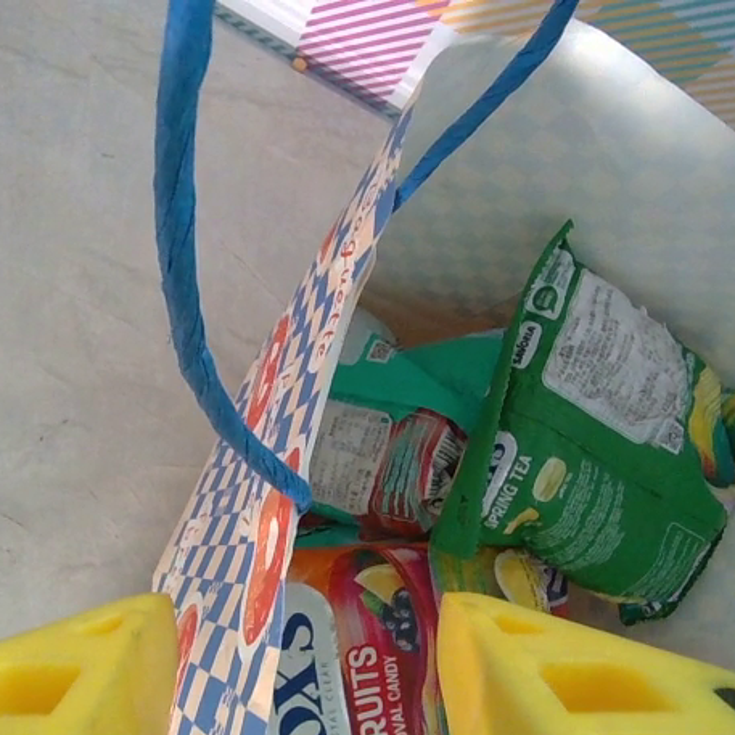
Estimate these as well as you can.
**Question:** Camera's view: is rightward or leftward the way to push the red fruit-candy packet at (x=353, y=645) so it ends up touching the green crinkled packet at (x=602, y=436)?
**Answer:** rightward

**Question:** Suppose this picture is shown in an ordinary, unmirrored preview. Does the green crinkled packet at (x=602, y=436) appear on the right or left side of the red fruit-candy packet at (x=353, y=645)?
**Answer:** right

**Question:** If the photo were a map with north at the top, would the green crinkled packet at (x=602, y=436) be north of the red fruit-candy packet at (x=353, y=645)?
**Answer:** yes

